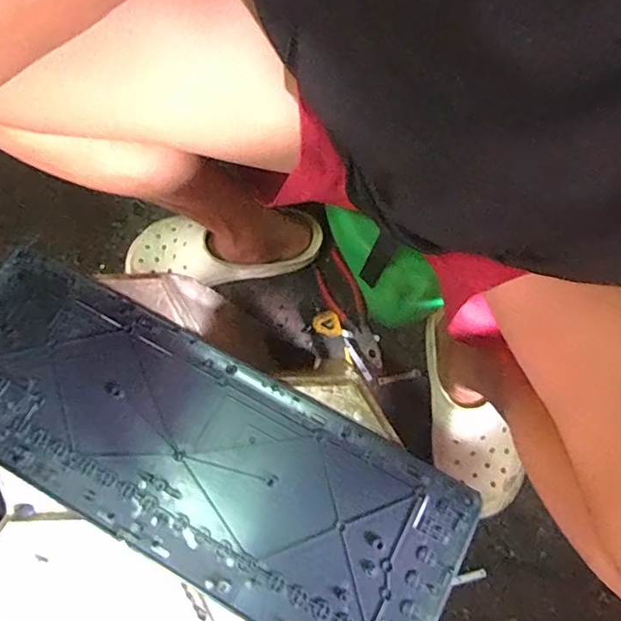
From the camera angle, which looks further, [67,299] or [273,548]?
[67,299]

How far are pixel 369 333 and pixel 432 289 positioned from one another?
5.95 inches

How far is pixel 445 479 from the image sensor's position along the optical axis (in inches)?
15.51

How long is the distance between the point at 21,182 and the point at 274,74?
19.43 inches

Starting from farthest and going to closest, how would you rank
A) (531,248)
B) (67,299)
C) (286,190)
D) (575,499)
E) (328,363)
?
1. (328,363)
2. (286,190)
3. (67,299)
4. (531,248)
5. (575,499)

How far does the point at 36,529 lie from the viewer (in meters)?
0.400

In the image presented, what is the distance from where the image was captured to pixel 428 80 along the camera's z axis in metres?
0.320

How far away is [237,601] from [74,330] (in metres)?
0.251

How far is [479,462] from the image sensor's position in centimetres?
58.3

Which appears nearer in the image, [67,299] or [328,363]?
[67,299]

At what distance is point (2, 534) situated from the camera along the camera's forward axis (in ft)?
1.313

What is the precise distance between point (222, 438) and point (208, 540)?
2.92 inches

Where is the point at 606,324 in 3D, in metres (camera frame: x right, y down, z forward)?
(0.193, 0.009, 0.320)

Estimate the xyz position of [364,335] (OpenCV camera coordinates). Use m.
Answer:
(0.072, 0.033, 0.667)

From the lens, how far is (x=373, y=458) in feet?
1.307

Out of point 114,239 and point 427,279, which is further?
point 114,239

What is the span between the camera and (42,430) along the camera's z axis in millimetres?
409

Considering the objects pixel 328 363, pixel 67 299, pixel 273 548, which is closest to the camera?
pixel 273 548

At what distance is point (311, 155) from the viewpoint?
17.35 inches

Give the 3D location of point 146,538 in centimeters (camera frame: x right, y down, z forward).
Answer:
(-12.2, 17.0, 38.5)

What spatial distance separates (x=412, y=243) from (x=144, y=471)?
287mm

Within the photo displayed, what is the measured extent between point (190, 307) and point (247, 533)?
7.57 inches

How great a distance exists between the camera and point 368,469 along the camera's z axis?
1.298ft
